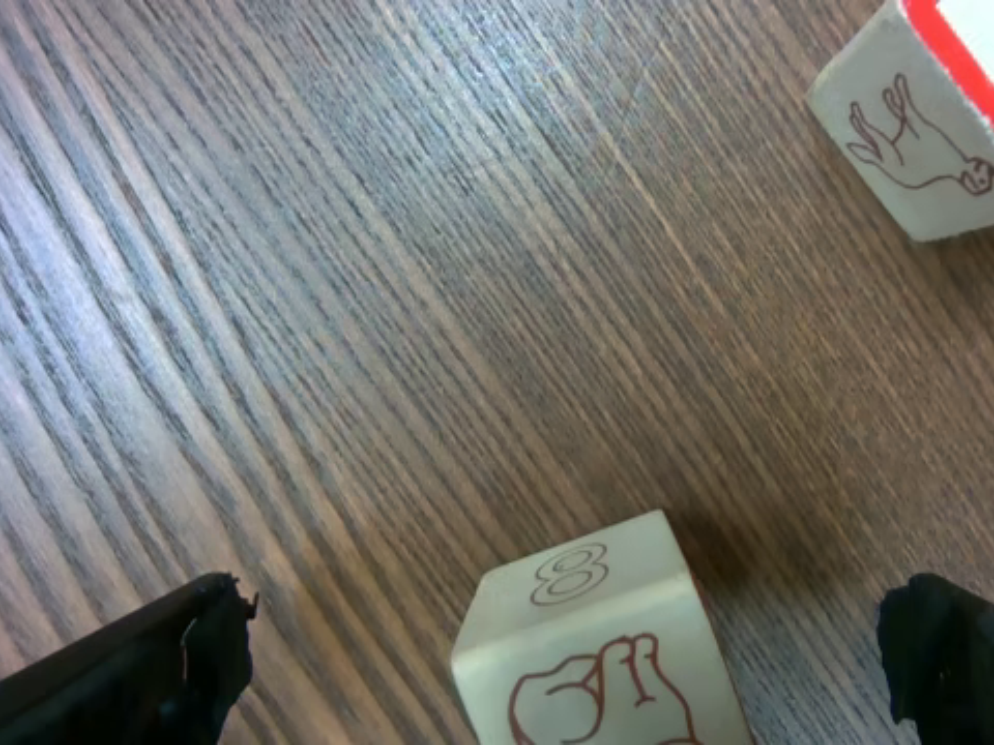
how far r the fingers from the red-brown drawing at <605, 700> Something like 21mm.
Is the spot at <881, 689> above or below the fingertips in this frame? The spot at <881, 689> appears below the fingertips in the frame.
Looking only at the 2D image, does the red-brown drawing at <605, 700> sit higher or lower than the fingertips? The red-brown drawing at <605, 700> is lower in the 2D image.
